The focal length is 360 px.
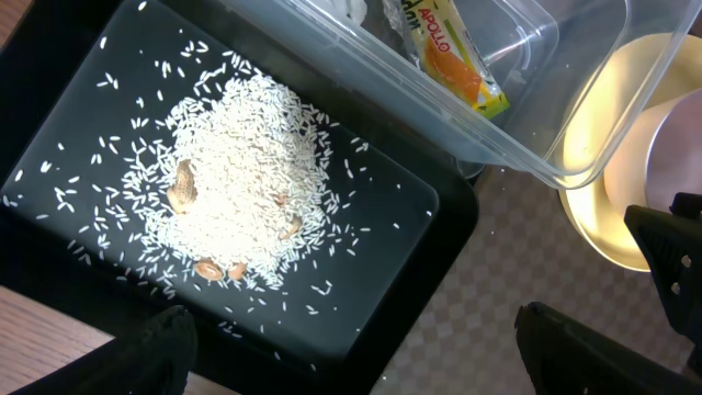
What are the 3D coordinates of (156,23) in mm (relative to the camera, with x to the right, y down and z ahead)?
(-124, -110, 222)

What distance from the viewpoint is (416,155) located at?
24.6 cm

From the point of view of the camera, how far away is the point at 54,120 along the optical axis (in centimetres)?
21.7

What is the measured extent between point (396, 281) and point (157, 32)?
233mm

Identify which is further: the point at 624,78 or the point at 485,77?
the point at 485,77

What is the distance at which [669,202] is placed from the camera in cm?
28.7

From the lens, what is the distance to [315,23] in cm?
15.0

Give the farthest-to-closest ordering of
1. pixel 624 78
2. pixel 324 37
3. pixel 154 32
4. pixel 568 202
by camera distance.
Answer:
pixel 568 202, pixel 154 32, pixel 624 78, pixel 324 37

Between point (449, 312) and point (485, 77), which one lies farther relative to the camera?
point (449, 312)

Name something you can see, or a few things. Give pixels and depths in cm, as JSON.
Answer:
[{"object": "green-and-orange snack wrapper", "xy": [452, 55], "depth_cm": 24.0}]

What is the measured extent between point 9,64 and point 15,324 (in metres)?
0.16

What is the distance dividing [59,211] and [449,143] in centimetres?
25.0

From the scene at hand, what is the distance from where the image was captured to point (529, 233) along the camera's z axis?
286 mm

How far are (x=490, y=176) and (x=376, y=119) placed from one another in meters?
0.10

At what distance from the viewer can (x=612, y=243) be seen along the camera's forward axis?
11.58 inches

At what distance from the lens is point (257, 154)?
0.785ft

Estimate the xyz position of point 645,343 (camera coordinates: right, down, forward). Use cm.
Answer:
(26.3, 13.1, 31.8)

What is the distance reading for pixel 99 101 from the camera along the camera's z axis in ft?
0.72
